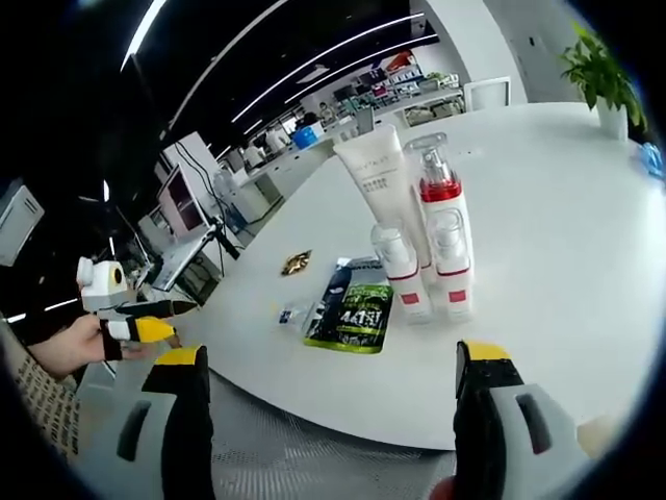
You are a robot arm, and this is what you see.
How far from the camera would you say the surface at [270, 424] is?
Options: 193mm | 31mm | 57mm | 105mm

193mm

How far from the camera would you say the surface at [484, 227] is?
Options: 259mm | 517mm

259mm

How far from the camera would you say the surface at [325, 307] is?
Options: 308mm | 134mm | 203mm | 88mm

308mm

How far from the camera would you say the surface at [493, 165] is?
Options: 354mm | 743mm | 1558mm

354mm

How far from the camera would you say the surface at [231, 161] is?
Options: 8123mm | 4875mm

4875mm

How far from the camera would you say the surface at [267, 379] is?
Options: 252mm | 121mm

252mm

